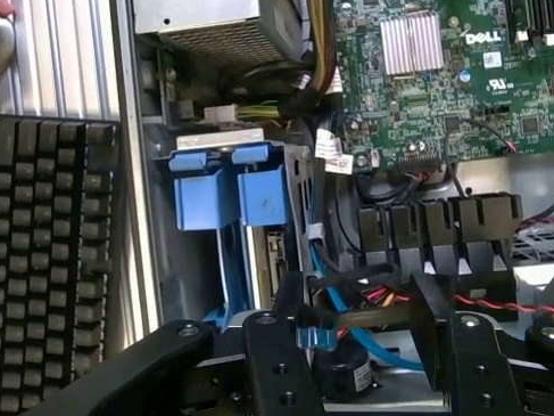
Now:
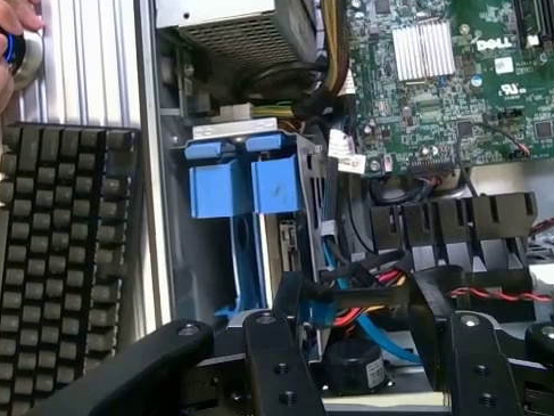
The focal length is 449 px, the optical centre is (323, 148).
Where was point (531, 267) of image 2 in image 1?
[515, 269]
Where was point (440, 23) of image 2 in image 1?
[429, 16]
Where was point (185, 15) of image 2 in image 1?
[166, 20]
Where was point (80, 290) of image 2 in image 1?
[64, 286]
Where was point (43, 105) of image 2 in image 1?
[18, 95]
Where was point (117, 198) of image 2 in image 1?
[100, 194]
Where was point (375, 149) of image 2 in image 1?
[362, 145]
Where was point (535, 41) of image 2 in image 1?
[524, 37]
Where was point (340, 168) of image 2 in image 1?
[327, 168]
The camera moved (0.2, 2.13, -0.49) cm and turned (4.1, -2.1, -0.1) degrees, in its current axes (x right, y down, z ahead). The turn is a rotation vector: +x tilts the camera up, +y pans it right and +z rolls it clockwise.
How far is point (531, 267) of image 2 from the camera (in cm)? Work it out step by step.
Match in image 1: (515, 269)
Lens distortion: small
With the camera's turn undone = (515, 269) rotated by (-4.1, 2.1, 0.1) degrees = (539, 307)
Shift in y = 307 - 267 = 40 px
Pixels from centre = 307 - 148 = 159 px
Depth = (focal length * move down - pixels from centre * move ahead) / shift = (449 * 2.13 - 159 * (-0.49)) / 40 = (956.37 - (-77.91)) / 40 = 1034.28 / 40 = 25.9 cm
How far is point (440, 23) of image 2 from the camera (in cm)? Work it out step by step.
Match in image 1: (429, 16)
Lens distortion: small
With the camera's turn undone = (429, 16) rotated by (-4.1, 2.1, 0.1) degrees = (445, 49)
Shift in y = 49 - 23 = 26 px
Pixels from centre = 49 - 148 = -99 px
Depth = (focal length * move down - pixels from centre * move ahead) / shift = (449 * 2.13 - (-99) * (-0.49)) / 26 = (956.37 - 48.51) / 26 = 907.86 / 26 = 34.9 cm
